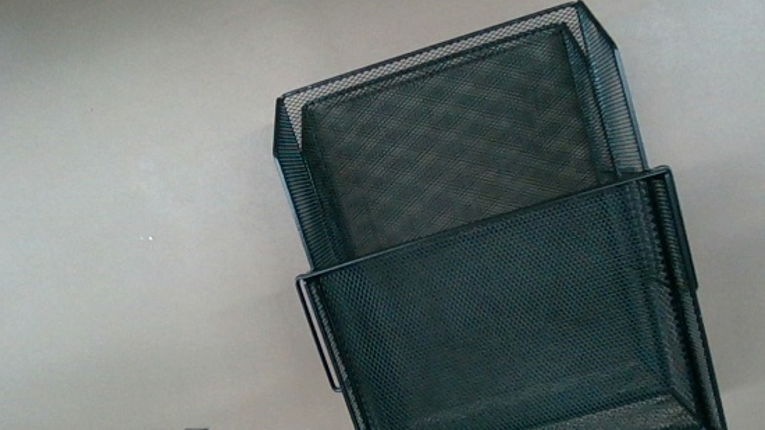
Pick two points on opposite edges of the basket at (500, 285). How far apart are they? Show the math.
Physical size ≈ 26.0 cm
Edge pixels: (309, 319), (679, 218)
Size in pixels = sqrt((679 - 309)^2 + (319 - 218)^2) = 384 px
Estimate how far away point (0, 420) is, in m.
0.560
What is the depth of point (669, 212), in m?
0.350
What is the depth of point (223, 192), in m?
0.512
